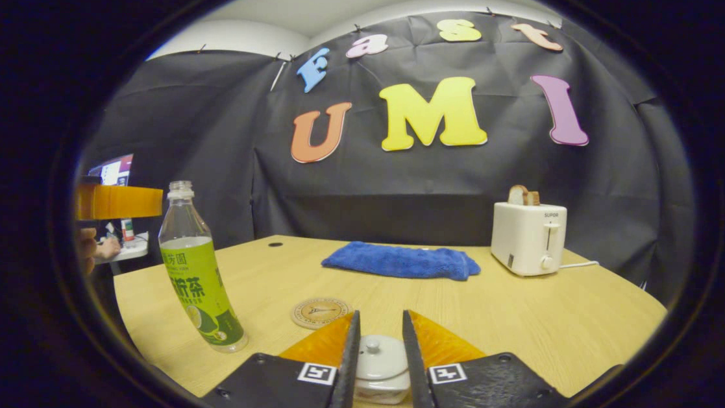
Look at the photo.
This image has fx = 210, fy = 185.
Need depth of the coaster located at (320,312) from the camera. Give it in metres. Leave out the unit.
0.277
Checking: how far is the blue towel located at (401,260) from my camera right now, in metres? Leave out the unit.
0.494
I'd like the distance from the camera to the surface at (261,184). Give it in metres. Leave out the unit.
1.005
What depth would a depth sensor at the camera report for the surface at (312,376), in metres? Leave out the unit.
0.053
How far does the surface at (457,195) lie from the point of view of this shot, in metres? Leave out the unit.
0.611
